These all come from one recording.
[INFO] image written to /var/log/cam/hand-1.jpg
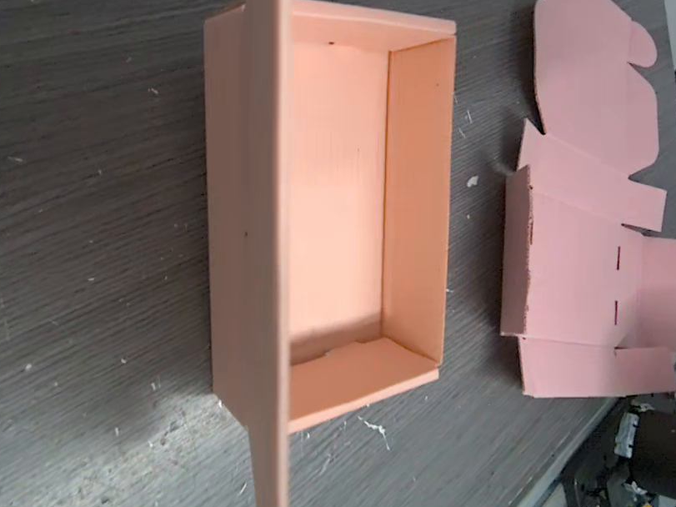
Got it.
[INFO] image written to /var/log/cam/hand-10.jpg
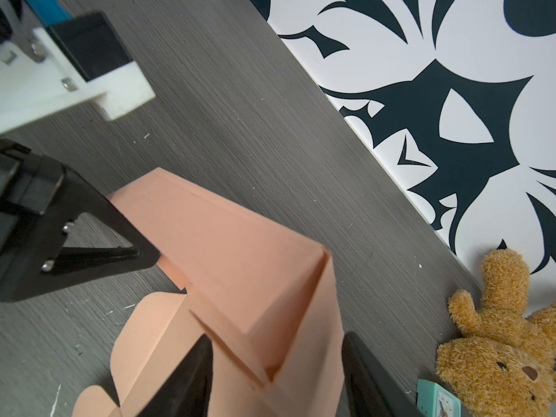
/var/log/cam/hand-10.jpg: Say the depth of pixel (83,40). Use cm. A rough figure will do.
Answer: Relative to the camera, pixel (83,40) sits at a depth of 13 cm.
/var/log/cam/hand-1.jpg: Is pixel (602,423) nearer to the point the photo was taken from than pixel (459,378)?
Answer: No.
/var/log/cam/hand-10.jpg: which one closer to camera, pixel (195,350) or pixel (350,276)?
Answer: Looking at pixel (195,350) and pixel (350,276), what sits nearer the lens is pixel (195,350).
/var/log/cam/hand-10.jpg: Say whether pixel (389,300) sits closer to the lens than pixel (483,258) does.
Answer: Yes.
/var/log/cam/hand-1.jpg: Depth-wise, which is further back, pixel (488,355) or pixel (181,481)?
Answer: Out of pixel (488,355) and pixel (181,481), the one further from the camera is pixel (488,355).
